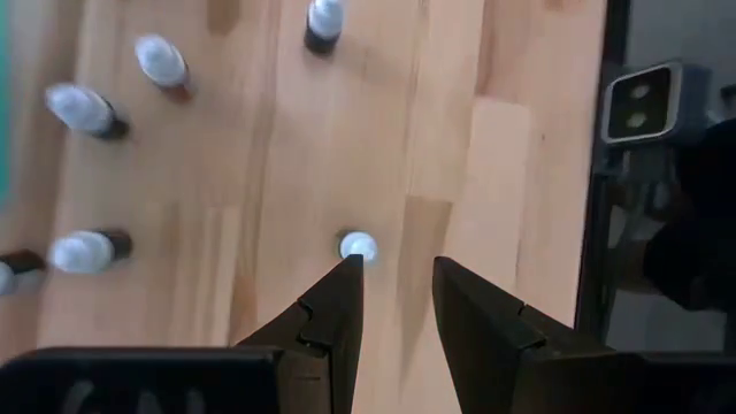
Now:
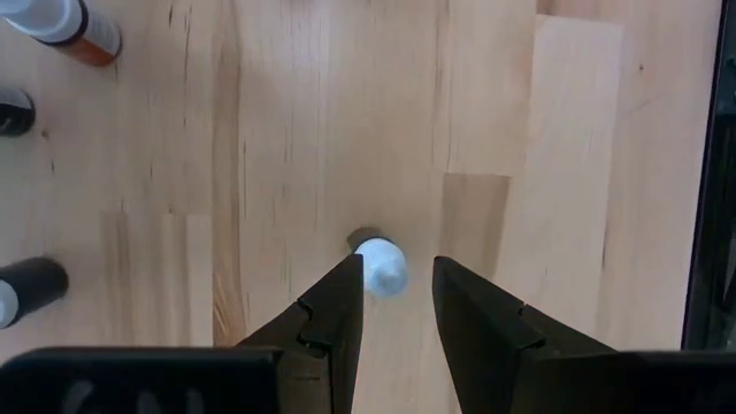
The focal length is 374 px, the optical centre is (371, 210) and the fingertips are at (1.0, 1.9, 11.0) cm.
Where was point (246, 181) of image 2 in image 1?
[269, 188]
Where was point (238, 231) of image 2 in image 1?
[259, 223]
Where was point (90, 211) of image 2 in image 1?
[156, 199]
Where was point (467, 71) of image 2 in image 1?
[426, 127]
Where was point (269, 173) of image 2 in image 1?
[285, 183]
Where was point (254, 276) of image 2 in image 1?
[266, 257]
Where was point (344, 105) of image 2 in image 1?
[341, 142]
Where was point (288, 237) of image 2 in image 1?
[294, 230]
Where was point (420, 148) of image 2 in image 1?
[391, 176]
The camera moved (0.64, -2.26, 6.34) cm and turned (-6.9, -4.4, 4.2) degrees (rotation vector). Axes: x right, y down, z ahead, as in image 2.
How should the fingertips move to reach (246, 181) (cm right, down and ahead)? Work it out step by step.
Same point in image 1: (269, 188)
Lens distortion: small
Without the rotation = (269, 188) rotated by (6.9, 4.4, -4.2) degrees = (295, 150)
Shift in x = 295 - 246 = 49 px
Pixels from centre = 295 - 371 = -76 px
Depth = (focal length · move right - pixels from centre · move ahead) / shift = (374 · 0.64 - (-76) · 6.34) / 49 = (239.36 - (-481.84)) / 49 = 721.2 / 49 = 14.7 cm
Right of the camera = (x - centre x) · depth / focal length = (246 - 371) · 14.7 / 374 = -4.9 cm
Down from the camera = (y - centre y) · depth / focal length = (181 - 210) · 14.7 / 374 = -1.1 cm
Offset = (right, down, depth) - fingertips = (-4.9, -1.1, 14.7) - (1.0, 1.9, 11.0) = (-5.9, -3.0, 3.7) cm
Is that point where the fingertips would close? no
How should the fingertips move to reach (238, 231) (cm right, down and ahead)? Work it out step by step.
Same point in image 1: (259, 223)
Lens distortion: small
Without the rotation = (259, 223) rotated by (6.9, 4.4, -4.2) degrees = (289, 185)
Shift in x = 289 - 238 = 51 px
Pixels from centre = 289 - 371 = -82 px
Depth = (focal length · move right - pixels from centre · move ahead) / shift = (374 · 0.64 - (-82) · 6.34) / 51 = (239.36 - (-519.88)) / 51 = 759.24 / 51 = 14.9 cm
Right of the camera = (x - centre x) · depth / focal length = (238 - 371) · 14.9 / 374 = -5.3 cm
Down from the camera = (y - centre y) · depth / focal length = (231 - 210) · 14.9 / 374 = 0.8 cm
Offset = (right, down, depth) - fingertips = (-5.3, 0.8, 14.9) - (1.0, 1.9, 11.0) = (-6.3, -1.1, 3.9) cm
Is that point where the fingertips would close? no
